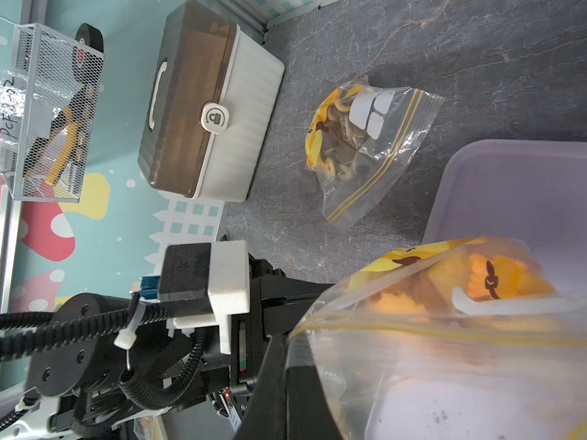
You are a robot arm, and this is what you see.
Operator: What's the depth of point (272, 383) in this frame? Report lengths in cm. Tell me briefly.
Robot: Looking through the camera, point (272, 383) is about 7.1 centimetres away.
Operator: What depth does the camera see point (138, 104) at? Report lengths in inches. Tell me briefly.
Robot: From the lens, point (138, 104) is about 21.7 inches away.
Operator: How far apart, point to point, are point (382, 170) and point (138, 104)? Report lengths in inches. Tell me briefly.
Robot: The straight-line distance between point (382, 170) and point (138, 104) is 22.3 inches.
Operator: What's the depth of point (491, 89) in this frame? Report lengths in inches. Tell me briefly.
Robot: Measured from the camera, point (491, 89) is 10.7 inches away.
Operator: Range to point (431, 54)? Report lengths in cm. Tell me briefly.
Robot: In this image, the depth of point (431, 54) is roughly 31.9 centimetres.
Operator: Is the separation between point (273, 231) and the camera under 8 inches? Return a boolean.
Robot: false
